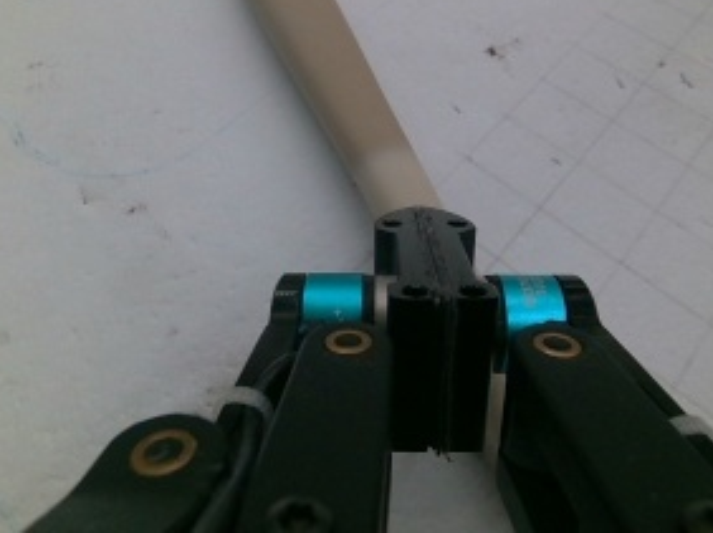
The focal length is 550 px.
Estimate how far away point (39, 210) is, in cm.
14.0
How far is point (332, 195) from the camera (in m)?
0.14
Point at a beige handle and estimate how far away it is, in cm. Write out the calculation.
Location: (297, 8)
Opposite edges: (299, 85), (361, 51)
Size in the image = √((361 - 299)² + (85 - 51)²) = 71 px
Real size ≈ 2.0 cm
Distance = focal length × real size / size in the image = 550 × 2.0 / 71 = 15.5 cm
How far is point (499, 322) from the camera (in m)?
0.07
